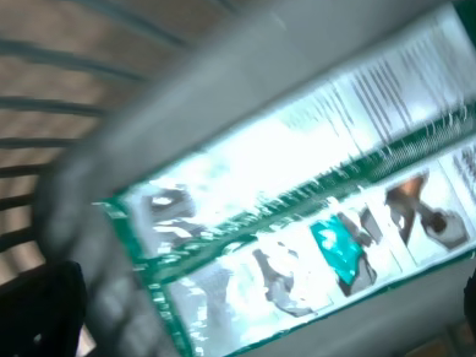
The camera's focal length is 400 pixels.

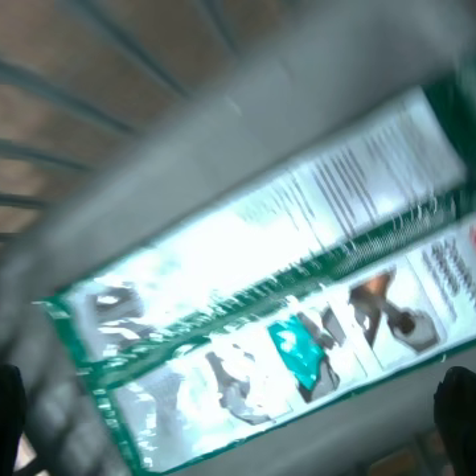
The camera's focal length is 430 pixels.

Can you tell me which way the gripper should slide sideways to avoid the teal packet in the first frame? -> left
